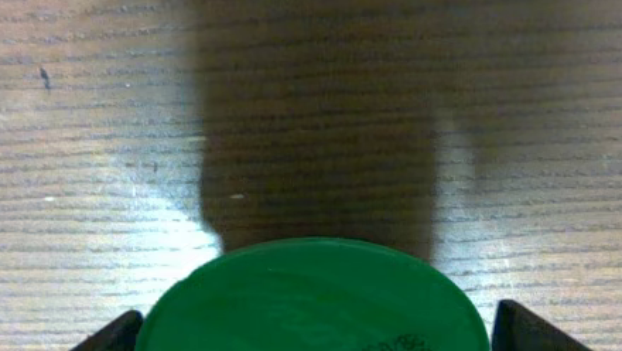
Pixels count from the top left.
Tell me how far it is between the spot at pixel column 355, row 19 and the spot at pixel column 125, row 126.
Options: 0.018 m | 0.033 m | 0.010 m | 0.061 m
0.061 m
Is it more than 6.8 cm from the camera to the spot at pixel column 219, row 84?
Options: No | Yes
Yes
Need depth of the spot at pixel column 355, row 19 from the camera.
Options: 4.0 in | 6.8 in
4.0 in
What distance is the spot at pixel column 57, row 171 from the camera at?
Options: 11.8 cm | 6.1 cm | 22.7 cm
11.8 cm
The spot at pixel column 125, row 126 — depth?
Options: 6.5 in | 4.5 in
4.5 in
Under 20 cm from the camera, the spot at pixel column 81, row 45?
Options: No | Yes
Yes
